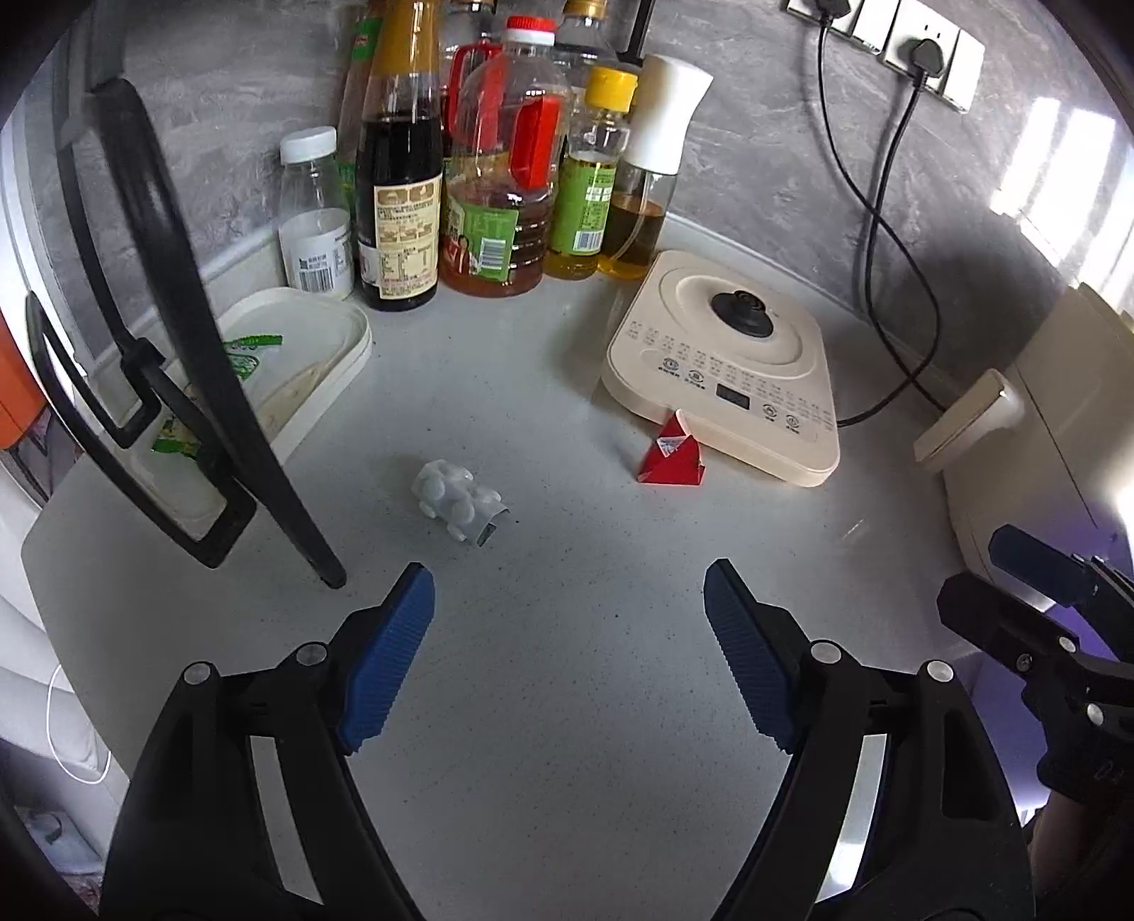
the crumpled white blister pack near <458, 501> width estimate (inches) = 1
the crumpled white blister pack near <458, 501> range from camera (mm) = 185
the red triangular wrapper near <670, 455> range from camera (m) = 0.22
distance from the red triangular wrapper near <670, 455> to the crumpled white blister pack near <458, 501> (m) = 0.11
